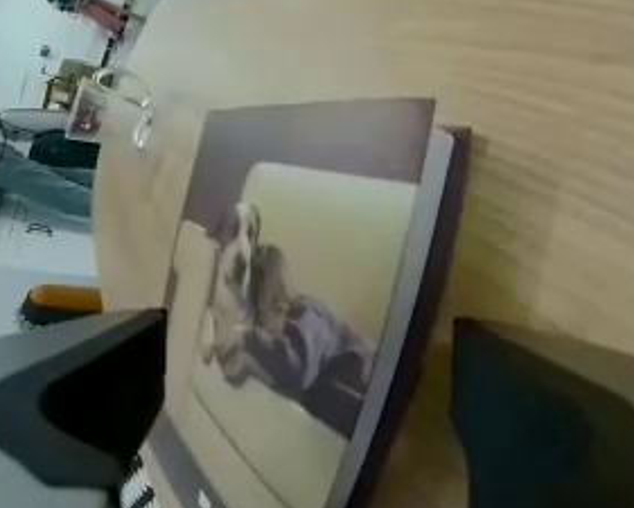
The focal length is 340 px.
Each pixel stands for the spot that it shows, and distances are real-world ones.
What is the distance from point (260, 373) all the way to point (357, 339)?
0.183 ft

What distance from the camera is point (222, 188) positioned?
0.18 metres

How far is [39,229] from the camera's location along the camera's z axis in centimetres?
132.7

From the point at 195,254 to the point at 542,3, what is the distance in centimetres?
20.5

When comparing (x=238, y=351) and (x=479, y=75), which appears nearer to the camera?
(x=479, y=75)

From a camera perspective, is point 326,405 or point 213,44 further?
point 213,44

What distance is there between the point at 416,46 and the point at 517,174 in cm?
6.8

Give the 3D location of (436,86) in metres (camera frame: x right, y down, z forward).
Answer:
(0.046, -0.061, 0.114)

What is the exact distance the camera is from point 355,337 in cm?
11.4

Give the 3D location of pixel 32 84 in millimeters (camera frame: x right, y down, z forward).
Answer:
(-3531, -1839, 3102)

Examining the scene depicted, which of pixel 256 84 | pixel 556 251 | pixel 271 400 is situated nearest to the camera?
pixel 556 251

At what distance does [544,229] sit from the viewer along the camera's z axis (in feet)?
0.30

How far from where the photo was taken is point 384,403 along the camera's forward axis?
11.3 cm

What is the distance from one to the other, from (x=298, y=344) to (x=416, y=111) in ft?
0.30

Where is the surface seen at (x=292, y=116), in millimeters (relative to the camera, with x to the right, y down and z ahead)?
(-11, -59, 139)

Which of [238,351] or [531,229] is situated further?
[238,351]

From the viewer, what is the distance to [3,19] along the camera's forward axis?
8.077 ft

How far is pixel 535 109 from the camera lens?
9.0 centimetres

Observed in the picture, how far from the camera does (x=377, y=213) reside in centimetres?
10.8

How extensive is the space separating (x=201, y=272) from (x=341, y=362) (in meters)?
0.11

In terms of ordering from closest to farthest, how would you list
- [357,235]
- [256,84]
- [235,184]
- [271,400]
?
1. [357,235]
2. [271,400]
3. [235,184]
4. [256,84]

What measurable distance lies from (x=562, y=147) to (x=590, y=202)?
1.8 centimetres

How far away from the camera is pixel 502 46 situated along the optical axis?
0.10m
